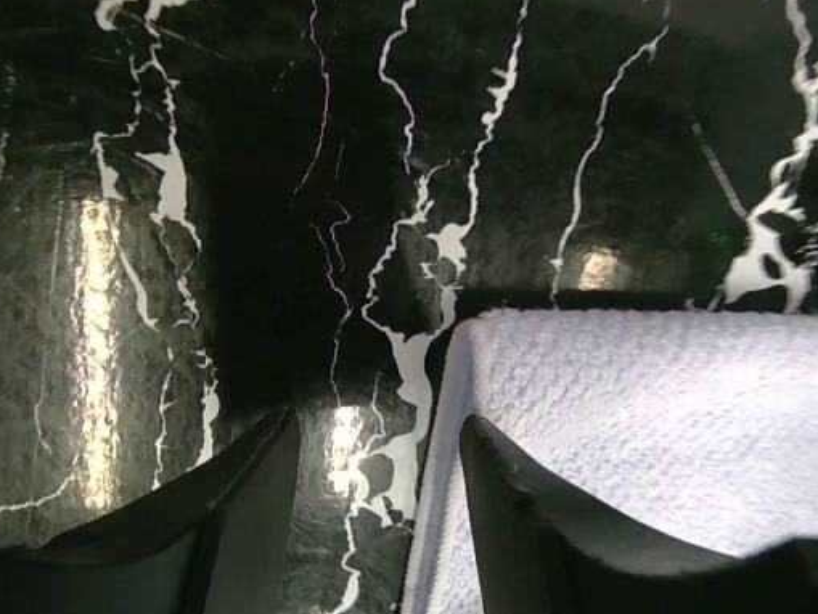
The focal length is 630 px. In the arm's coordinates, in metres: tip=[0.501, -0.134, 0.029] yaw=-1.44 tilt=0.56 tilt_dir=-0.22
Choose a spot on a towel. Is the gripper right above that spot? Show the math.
Towel: pixel (741, 431)
Going straight down, the gripper lands at: (368, 403)
Offset right in the image ≈ 0.109 m
Offset up in the image ≈ -0.014 m
Image right, in the arm's axes = (cos(yaw), sin(yaw)) = (cos(-1.44), sin(-1.44)) = (0.130, -0.991)
Image up, in the arm's axes = (-sin(yaw), cos(yaw)) = (0.991, 0.130)
Move = offset right × image right + offset up × image up = 0.109 × (0.130, -0.991) + (-0.014) × (0.991, 0.130) = (0.000, -0.110) m
New position = tip + move = (0.501, -0.134) + (0.000, -0.110) = (0.501, -0.244) m
Length of the move = √(0.000² + (-0.110)²) = 0.110 m
Lined up (within 0.02 m)? 0.110 ≥ 0.02, so no
